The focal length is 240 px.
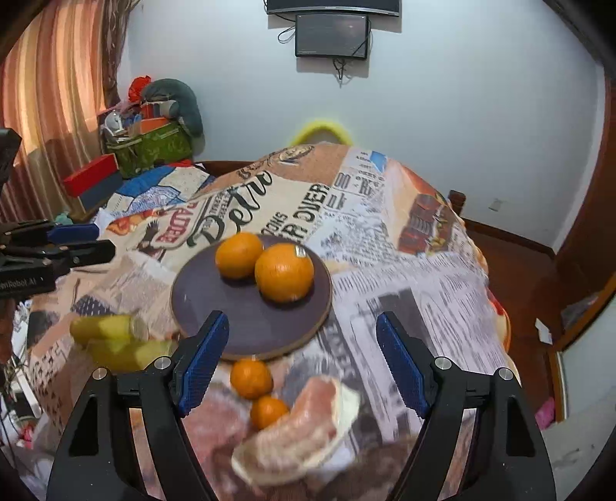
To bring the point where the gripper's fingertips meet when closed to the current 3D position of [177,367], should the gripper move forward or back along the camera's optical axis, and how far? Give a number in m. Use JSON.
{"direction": "back", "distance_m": 0.061}

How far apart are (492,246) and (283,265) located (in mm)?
1749

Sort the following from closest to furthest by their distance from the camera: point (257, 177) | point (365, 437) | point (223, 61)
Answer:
point (365, 437) → point (257, 177) → point (223, 61)

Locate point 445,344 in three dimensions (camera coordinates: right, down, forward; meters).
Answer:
(0.178, 0.109, 0.240)

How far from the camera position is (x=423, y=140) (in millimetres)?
1170

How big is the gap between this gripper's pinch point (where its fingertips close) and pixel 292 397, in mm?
110

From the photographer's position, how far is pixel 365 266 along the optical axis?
1.066 ft

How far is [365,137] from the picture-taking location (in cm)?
127.1

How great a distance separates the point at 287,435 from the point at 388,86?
148.1cm

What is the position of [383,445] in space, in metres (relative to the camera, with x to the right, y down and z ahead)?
(0.073, 0.168, 0.152)

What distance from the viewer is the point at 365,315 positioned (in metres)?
0.261

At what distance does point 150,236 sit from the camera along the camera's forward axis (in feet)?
1.159

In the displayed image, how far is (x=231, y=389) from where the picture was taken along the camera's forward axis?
193 mm

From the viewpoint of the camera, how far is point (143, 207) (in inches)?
30.57

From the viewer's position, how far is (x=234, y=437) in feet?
0.503

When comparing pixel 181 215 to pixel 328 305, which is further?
pixel 181 215

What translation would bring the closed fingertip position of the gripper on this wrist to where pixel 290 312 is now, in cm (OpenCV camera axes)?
(-1.3, 2.7, 13.6)

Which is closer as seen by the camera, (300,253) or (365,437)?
(365,437)

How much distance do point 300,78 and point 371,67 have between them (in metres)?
0.422

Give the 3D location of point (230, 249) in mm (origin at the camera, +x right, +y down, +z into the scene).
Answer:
(-84, -8, 277)

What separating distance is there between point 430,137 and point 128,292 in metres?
1.533

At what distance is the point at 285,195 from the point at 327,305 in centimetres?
29.7

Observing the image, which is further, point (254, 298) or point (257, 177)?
point (257, 177)

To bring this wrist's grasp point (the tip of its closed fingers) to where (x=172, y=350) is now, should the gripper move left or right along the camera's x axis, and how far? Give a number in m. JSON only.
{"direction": "left", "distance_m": 0.125}

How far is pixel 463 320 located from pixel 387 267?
0.445 ft

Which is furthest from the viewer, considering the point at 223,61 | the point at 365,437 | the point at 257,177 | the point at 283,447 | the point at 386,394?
the point at 223,61

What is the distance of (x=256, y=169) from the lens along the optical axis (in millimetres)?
626
